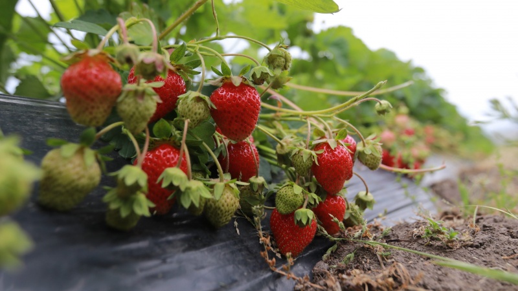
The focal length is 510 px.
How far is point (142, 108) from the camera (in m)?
0.248
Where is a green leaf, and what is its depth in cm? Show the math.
Position in the image: (82, 26)
Opposite edges: (54, 24), (107, 31)
Apparent size = sqrt((107 - 54)**2 + (31 - 24)**2) = 53 px
Physical size ~ 3.7 cm
Distance from the camera = focal length * physical size / apparent size = 510 * 3.7 / 53 = 35.6 cm
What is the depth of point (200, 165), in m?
0.314
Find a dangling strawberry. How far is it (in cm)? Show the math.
Position in the image: (90, 88)
Opposite edges: (90, 125), (91, 51)
Apparent size = sqrt((91 - 90)**2 + (125 - 51)**2) = 74 px
Physical size ~ 3.7 cm
Distance from the camera = focal length * physical size / apparent size = 510 * 3.7 / 74 = 25.5 cm
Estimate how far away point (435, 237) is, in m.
0.326
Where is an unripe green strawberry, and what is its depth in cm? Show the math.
Position in the image: (68, 177)
Opposite edges: (45, 206), (89, 149)
Apparent size = sqrt((89 - 45)**2 + (206 - 149)**2) = 72 px
Physical size ~ 3.5 cm
Distance from the camera = focal length * physical size / apparent size = 510 * 3.5 / 72 = 24.8 cm
